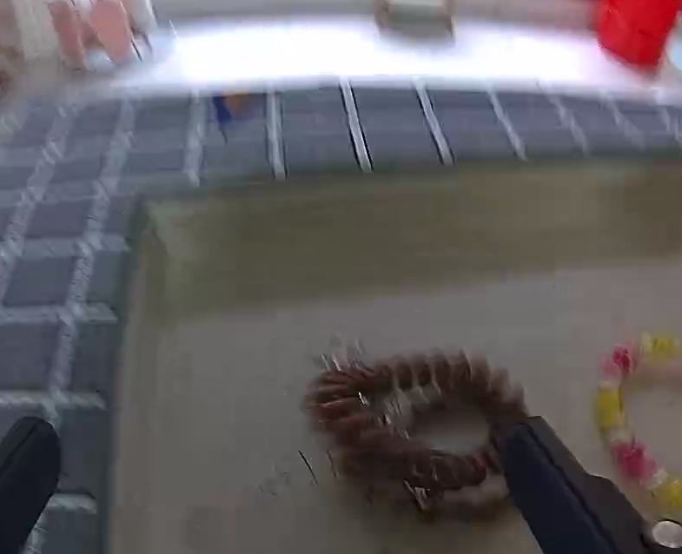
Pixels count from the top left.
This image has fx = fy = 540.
Prompt: Need depth of point [680, 23] from the camera. A rough figure will do.
Response: 1.6 meters.

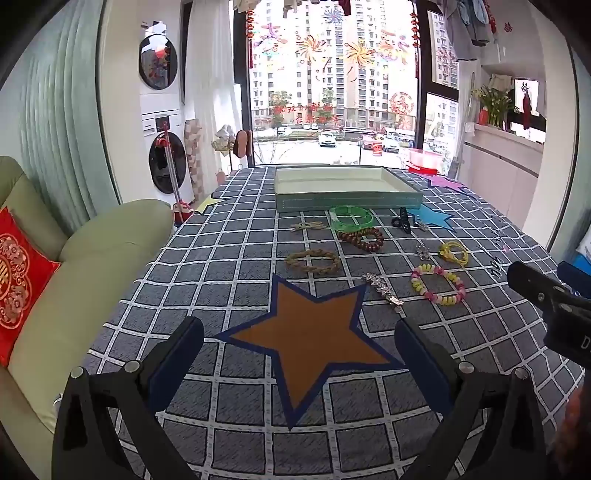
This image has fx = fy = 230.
Prompt: Need depth of point [347, 134] from the camera. A rough figure will do.
Response: 2.0 meters.

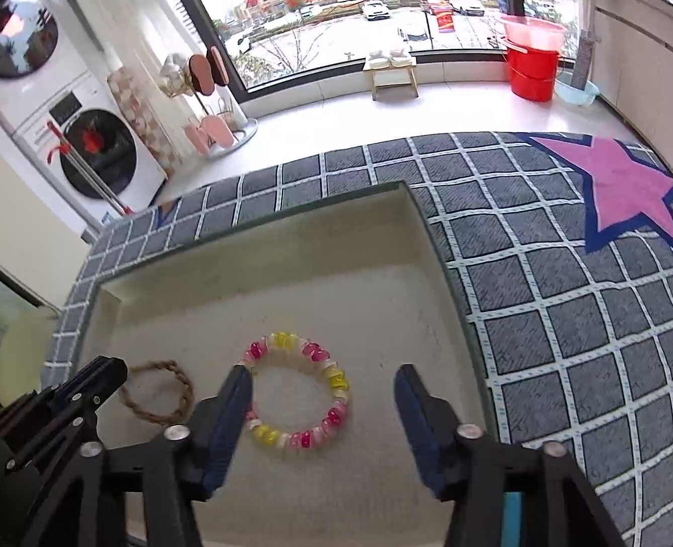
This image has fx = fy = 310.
Prompt: Need depth of point [234, 300] from the camera. A rough figure will do.
Response: 0.2 meters.

